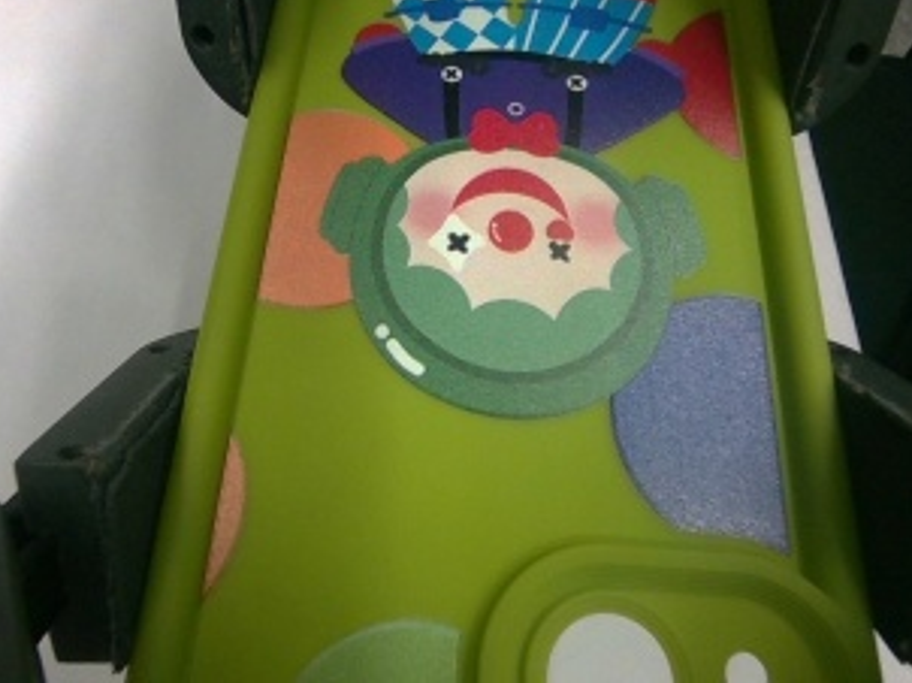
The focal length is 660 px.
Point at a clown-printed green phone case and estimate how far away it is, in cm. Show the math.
Pixel: (511, 479)
Endpoints: (206, 320), (819, 320)
Apparent span = 819 − 206 = 613 px
Physical span ≈ 7.0 cm
Depth = focal length × physical span / apparent span = 660 × 7.0 / 613 = 7.5 cm
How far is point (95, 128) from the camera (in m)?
0.183
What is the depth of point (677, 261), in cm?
7.8
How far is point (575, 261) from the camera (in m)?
0.079
